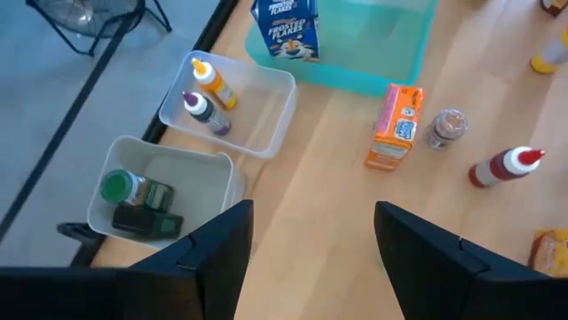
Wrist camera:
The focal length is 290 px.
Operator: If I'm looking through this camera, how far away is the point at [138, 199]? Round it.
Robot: 15 in
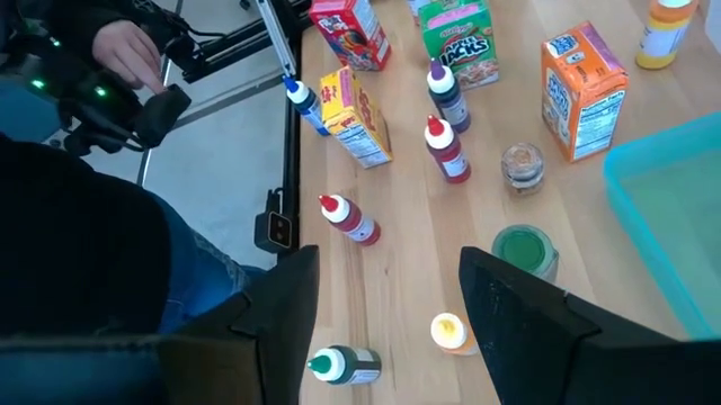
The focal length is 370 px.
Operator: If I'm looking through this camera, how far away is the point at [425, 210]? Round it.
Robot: 18 in
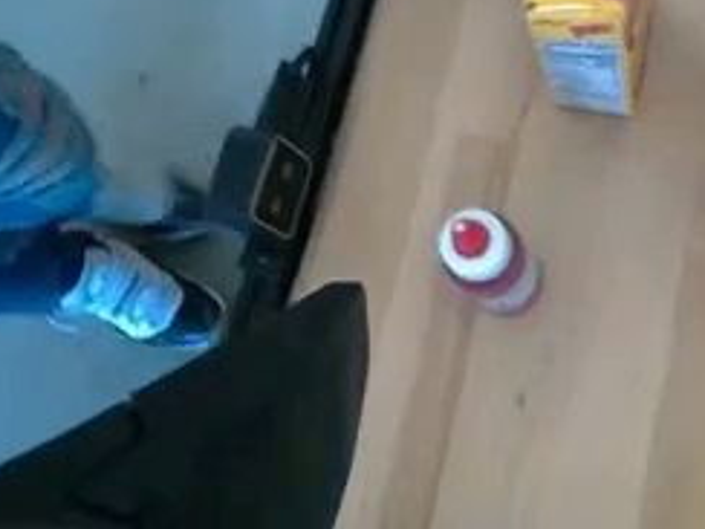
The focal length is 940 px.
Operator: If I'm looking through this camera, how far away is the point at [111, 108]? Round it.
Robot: 62 in
